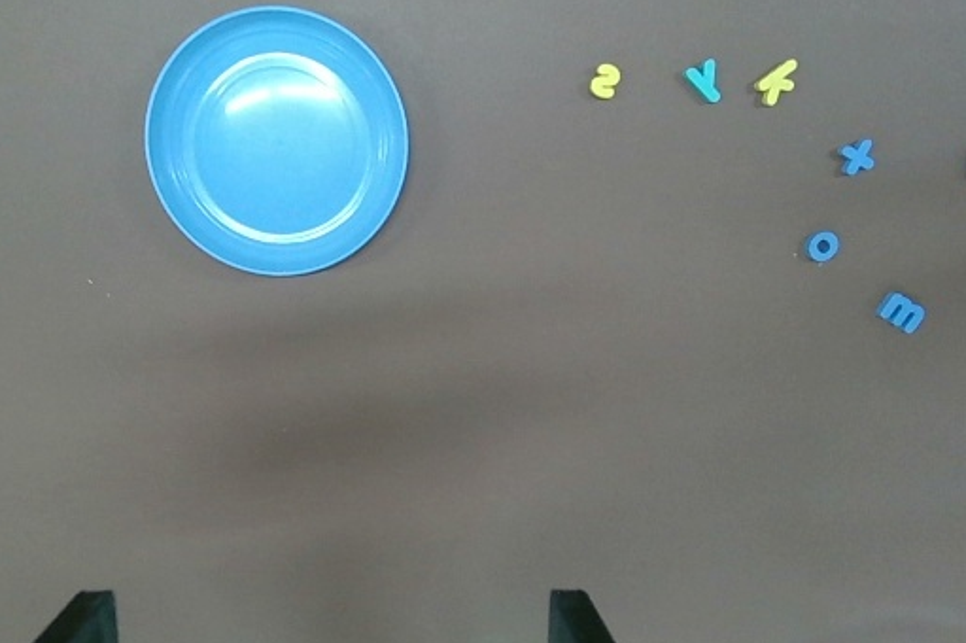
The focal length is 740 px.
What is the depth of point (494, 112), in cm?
57.5
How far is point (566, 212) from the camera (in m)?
0.60
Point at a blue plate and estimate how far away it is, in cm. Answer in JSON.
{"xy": [276, 137], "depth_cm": 56.7}
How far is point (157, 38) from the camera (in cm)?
55.2
